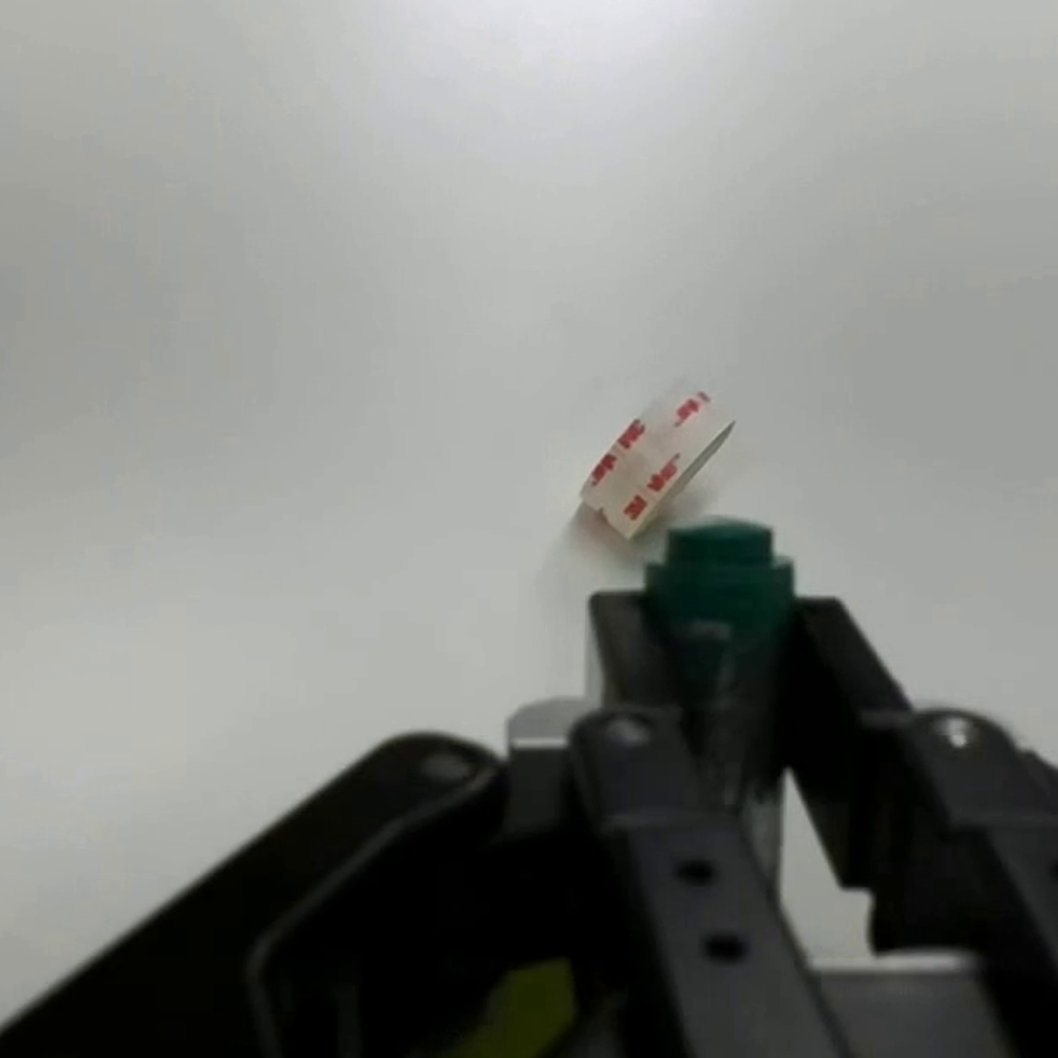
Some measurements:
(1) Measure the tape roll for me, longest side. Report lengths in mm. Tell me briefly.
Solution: 42 mm, roughly.
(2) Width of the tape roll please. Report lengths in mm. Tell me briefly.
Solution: Just about 21 mm.
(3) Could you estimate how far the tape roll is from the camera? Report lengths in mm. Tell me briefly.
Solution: About 322 mm from the camera.
